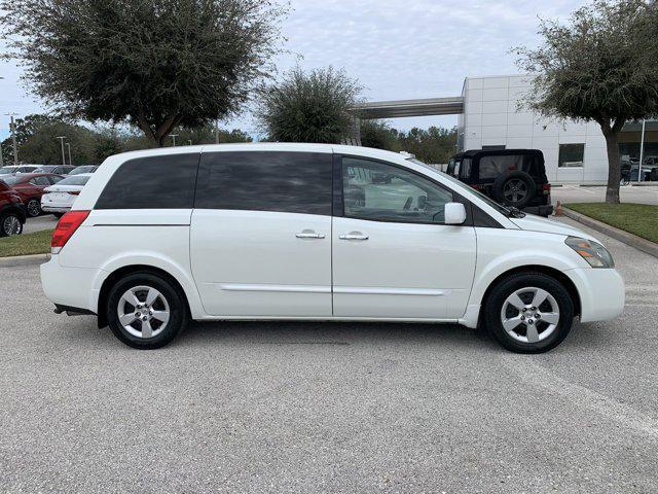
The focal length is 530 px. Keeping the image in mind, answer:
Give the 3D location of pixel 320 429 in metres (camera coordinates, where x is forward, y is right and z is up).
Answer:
(3.34, -0.05, -1.14)

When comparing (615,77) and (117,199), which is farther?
(615,77)

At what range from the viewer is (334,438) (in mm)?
3232

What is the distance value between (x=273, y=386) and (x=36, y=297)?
4.28 metres

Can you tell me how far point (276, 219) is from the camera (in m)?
4.58

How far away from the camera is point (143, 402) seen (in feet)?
12.3

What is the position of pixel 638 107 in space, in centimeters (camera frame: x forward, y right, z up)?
(1631, 947, 426)

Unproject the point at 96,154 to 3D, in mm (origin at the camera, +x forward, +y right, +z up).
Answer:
(75438, -32905, 13002)

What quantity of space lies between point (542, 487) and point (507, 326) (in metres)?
1.93

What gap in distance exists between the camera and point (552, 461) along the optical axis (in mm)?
2963

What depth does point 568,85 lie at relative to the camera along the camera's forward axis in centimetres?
1617

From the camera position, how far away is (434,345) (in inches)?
191

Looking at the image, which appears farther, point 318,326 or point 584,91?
point 584,91

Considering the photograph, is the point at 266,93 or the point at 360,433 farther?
the point at 266,93

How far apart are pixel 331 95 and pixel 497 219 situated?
89.4ft

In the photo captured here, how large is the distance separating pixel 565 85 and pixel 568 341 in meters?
13.6

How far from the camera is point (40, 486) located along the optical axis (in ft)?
9.10

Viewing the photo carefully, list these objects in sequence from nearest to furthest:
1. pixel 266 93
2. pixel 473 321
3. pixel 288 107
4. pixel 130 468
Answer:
pixel 130 468, pixel 473 321, pixel 266 93, pixel 288 107

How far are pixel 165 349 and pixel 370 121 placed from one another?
4637 cm

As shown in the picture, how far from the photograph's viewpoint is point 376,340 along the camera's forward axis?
4.99 metres

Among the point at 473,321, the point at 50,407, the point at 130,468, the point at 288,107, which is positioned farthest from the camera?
the point at 288,107

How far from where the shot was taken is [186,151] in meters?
4.90

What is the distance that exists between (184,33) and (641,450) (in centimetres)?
1161
